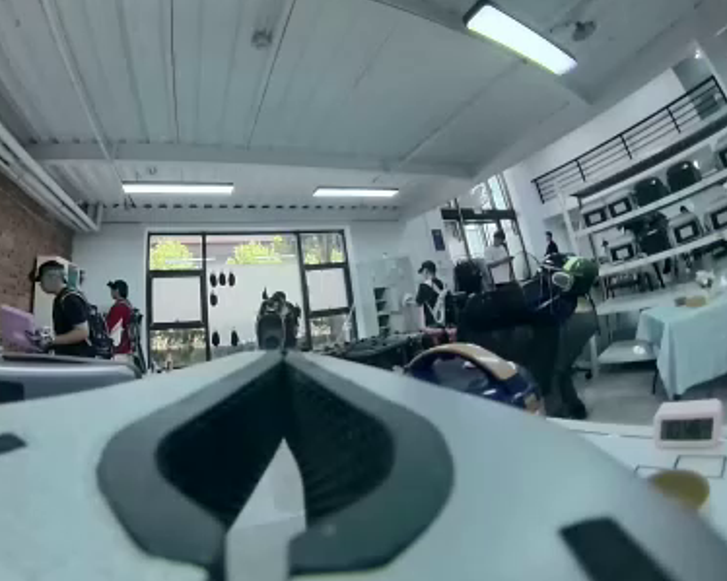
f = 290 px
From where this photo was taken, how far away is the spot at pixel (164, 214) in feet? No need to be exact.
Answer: 12 feet.
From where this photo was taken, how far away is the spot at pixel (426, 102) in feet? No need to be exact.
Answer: 8 feet.
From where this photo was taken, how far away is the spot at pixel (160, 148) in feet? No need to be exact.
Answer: 7 feet.
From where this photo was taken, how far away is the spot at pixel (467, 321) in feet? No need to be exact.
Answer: 5 feet.
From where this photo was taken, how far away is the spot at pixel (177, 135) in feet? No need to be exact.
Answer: 7 feet.
